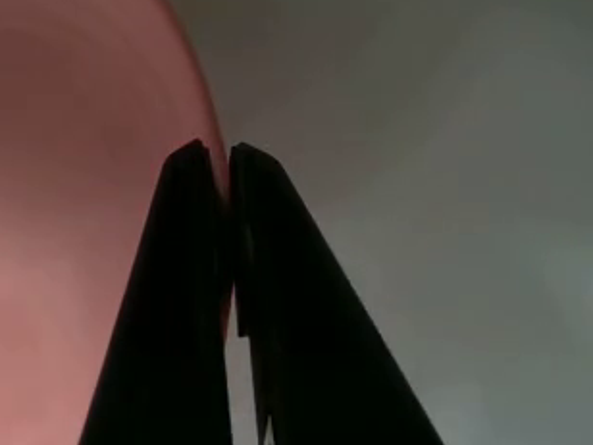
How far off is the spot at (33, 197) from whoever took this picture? Its depth is about 16.0 centimeters.
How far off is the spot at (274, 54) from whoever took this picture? Its depth is about 20.5 centimeters.
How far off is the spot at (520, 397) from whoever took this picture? Its depth is about 17.6 centimeters.
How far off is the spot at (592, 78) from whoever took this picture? Its depth is about 18.5 centimeters.
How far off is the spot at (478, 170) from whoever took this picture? Its depth is about 18.4 centimeters.
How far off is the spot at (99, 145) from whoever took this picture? Its depth is about 15.1 centimeters.
